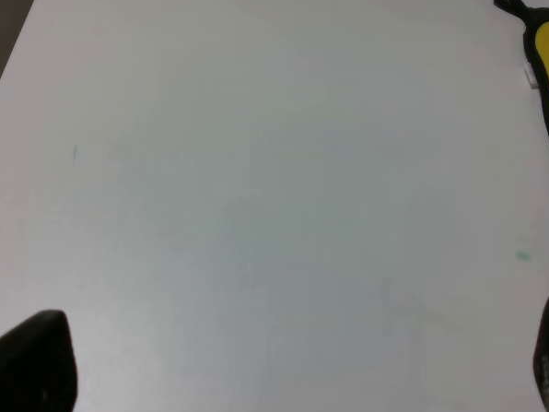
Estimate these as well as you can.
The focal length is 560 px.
Checking: how far is the surface at (x=48, y=229) from my camera right now?
Answer: Approximately 0.409 m.
Given the surface at (x=418, y=316) and the surface at (x=414, y=88), return the one farther from the camera.
Answer: The surface at (x=414, y=88).
Estimate depth: the surface at (x=229, y=110).
Answer: Approximately 0.469 m.
Is the surface at (x=47, y=106) less than 0.6 m away from where the picture was taken? Write 1 for yes and 0 for no.
Answer: 1
What distance is the surface at (x=11, y=107) from the camera at?
Answer: Approximately 0.472 m.
depth of the surface at (x=543, y=250)
Answer: Approximately 0.401 m.
